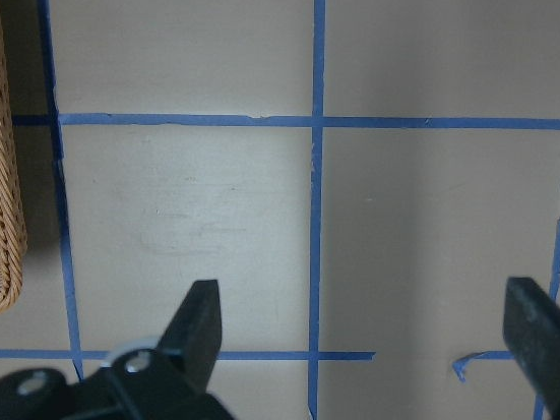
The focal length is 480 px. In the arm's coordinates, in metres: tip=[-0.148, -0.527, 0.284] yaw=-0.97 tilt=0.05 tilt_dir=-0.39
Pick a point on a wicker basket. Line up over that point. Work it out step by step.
Wicker basket: pixel (5, 201)
Where the gripper would land: (335, 159)
Error right in the image ~ -0.266 m
Error up in the image ~ -0.019 m
Image right, in the arm's axes = (cos(yaw), sin(yaw)) = (cos(-0.97), sin(-0.97)) = (0.565, -0.825)
Image up, in the arm's axes = (-sin(yaw), cos(yaw)) = (0.825, 0.565)
Move = error right * image right + error up * image up = -0.266 * (0.565, -0.825) + (-0.019) * (0.825, 0.565) = (-0.166, 0.209) m
New position = tip + move = (-0.148, -0.527) + (-0.166, 0.209) = (-0.314, -0.318) m
Distance to move = sqrt((-0.166)**2 + 0.209**2) = 0.267 m
Lined up before moving (within 0.02 m)? 0.267 >= 0.02, so no
